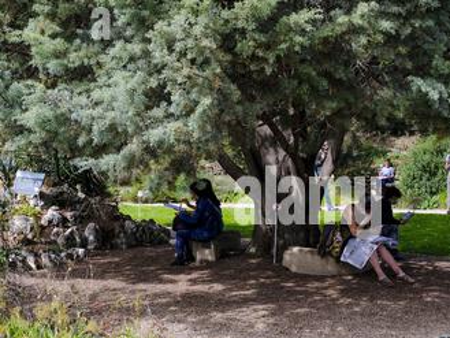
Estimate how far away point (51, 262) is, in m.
10.484
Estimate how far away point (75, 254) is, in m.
11.031
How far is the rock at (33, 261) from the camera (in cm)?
1030.9
